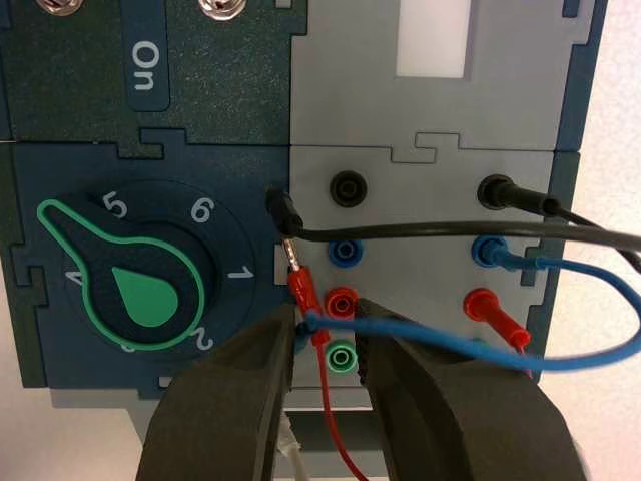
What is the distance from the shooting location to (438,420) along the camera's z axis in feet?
0.262

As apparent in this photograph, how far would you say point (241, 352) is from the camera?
0.094 meters

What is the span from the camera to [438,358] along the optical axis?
0.092m

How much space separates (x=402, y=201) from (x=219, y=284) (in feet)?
0.251

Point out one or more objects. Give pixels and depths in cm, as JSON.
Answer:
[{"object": "seated blue plug", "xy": [488, 250], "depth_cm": 16.5}, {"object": "black plug", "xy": [515, 196], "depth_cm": 14.6}, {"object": "loose blue plug", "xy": [305, 329], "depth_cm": 16.7}, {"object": "free blue socket", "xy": [344, 252], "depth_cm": 16.5}, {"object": "loose red plug", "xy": [302, 289], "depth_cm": 16.1}, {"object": "green-trimmed knob", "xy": [144, 295], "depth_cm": 14.1}]

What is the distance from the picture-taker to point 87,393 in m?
0.171

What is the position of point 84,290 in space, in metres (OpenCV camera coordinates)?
(-0.079, 0.017, 0.138)

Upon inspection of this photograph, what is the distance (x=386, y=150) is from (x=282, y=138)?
0.038 metres

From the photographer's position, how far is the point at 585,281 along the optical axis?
0.901ft

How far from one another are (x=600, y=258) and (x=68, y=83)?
29.8 cm

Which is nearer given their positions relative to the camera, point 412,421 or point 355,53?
point 412,421

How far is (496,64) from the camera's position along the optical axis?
15.3 centimetres

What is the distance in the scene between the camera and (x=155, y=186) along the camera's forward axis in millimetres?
153

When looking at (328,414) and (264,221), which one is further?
(328,414)

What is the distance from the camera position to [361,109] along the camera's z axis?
0.153m

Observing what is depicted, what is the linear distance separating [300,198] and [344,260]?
2.9 centimetres

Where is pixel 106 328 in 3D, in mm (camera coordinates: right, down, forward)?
(-74, 30, 143)

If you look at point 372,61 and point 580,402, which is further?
point 580,402
